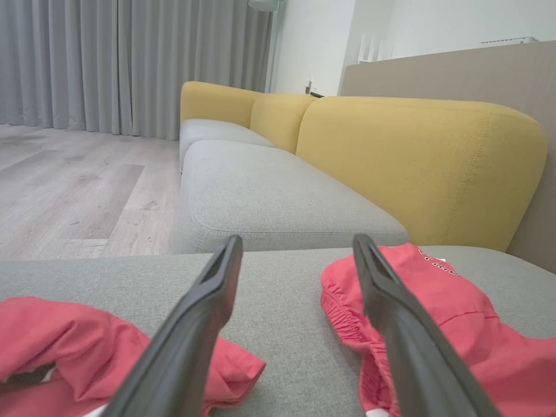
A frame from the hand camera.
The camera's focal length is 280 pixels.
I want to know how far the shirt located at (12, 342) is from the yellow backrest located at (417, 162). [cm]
approx. 85.7 cm
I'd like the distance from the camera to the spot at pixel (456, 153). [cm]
approx. 67.6 cm
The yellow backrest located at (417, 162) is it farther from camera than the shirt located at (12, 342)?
yep
